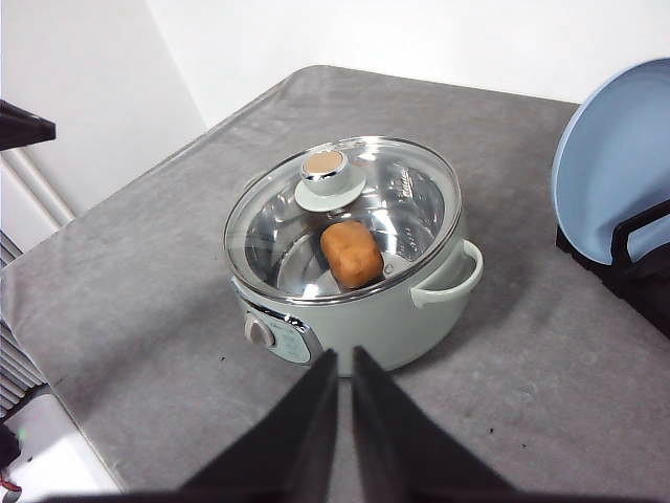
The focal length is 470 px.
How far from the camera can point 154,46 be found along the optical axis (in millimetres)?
1441

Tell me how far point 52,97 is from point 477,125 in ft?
3.793

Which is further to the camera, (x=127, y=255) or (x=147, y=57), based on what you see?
(x=147, y=57)

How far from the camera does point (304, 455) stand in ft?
0.249

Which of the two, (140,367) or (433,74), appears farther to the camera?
(433,74)

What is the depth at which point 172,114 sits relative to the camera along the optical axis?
1.560 meters

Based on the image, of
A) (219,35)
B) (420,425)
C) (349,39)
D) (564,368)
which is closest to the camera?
(420,425)

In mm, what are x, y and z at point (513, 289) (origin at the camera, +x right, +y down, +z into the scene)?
(185, 43, 517)

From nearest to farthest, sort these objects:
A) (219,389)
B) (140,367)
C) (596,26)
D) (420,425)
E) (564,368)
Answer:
(420,425), (564,368), (219,389), (140,367), (596,26)

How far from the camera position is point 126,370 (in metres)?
0.567

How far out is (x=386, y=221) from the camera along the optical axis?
552 mm

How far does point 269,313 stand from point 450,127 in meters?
0.498

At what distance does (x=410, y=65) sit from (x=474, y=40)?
14.9cm

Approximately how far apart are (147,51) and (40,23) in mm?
291

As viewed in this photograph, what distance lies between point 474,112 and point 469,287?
48.3cm

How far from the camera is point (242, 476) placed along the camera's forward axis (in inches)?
2.78

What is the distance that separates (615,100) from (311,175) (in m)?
0.290

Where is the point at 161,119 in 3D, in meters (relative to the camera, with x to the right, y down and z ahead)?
(-0.589, -0.420, 1.537)

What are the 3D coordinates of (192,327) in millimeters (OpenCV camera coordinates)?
(-189, 96, 590)

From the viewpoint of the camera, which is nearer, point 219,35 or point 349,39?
point 349,39

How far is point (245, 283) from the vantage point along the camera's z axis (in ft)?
1.413

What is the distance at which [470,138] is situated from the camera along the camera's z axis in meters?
0.734

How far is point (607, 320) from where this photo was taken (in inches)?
18.38
